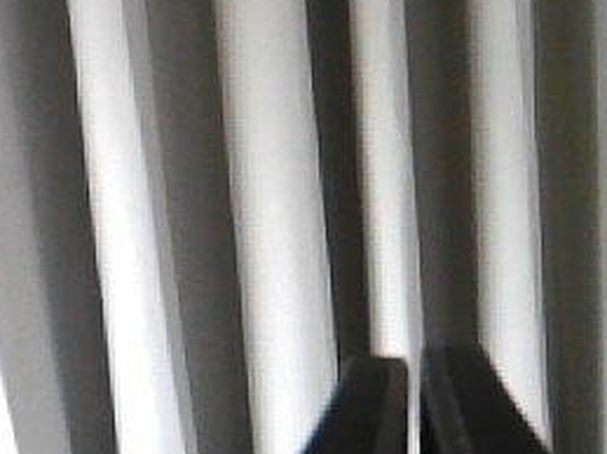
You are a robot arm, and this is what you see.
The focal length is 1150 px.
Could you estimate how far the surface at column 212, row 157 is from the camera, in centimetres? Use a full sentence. The surface at column 212, row 157 is at a depth of 77.8 cm.
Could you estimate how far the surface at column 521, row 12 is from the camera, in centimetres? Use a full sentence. The surface at column 521, row 12 is at a depth of 68.1 cm.
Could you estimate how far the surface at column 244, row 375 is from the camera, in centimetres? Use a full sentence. The surface at column 244, row 375 is at a depth of 81.2 cm.
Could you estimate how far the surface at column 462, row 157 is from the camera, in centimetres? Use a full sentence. The surface at column 462, row 157 is at a depth of 73.3 cm.
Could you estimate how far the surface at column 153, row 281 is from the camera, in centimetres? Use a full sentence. The surface at column 153, row 281 is at a depth of 75.4 cm.
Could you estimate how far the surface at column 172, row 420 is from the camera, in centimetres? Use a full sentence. The surface at column 172, row 420 is at a depth of 77.6 cm.
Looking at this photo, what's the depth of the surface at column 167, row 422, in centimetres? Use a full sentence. Relative to the camera, the surface at column 167, row 422 sits at a depth of 77.8 cm.
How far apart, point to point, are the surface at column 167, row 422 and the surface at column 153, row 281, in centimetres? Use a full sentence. A string stretched from the surface at column 167, row 422 to the surface at column 153, row 281 would measure 9.5 cm.
